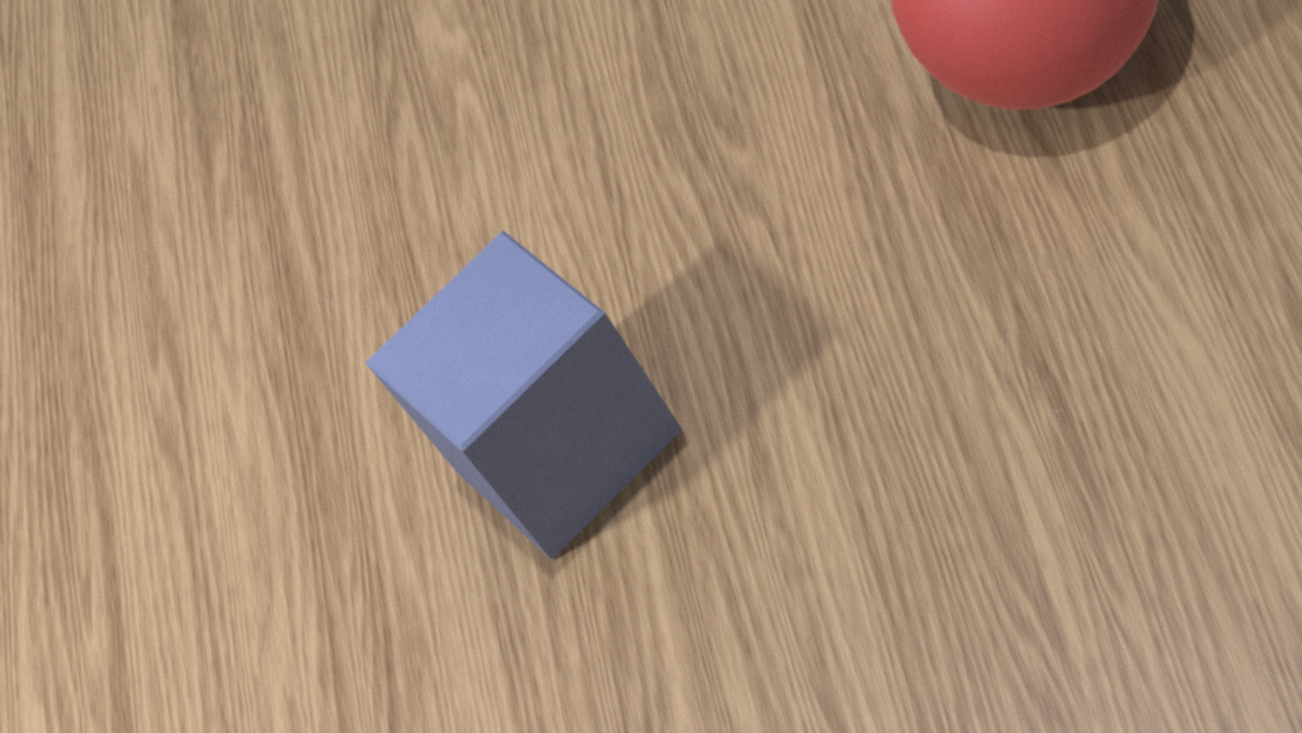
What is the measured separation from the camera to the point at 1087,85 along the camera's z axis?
73.9 cm

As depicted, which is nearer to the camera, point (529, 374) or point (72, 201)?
point (529, 374)

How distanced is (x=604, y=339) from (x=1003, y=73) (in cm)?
14.7

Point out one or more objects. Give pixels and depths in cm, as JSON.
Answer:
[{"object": "block", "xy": [526, 393], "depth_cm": 69.4}]

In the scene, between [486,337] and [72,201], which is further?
[72,201]

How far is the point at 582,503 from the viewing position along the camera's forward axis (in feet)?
2.425

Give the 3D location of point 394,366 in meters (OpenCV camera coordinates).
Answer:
(-0.076, 0.000, 0.712)

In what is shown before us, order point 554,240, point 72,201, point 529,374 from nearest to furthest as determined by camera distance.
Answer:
point 529,374 < point 554,240 < point 72,201

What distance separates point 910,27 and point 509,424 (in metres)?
0.177

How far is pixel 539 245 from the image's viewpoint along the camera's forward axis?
2.668 feet

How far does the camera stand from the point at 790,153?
0.797 metres

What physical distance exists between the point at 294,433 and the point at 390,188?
0.326 feet

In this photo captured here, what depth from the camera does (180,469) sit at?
816 millimetres

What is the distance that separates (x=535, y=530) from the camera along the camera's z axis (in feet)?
2.398

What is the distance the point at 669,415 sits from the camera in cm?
74.4

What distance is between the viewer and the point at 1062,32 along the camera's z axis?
71.7 centimetres

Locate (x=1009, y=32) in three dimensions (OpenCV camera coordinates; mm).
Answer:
(107, -100, 718)

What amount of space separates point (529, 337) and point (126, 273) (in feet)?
0.762
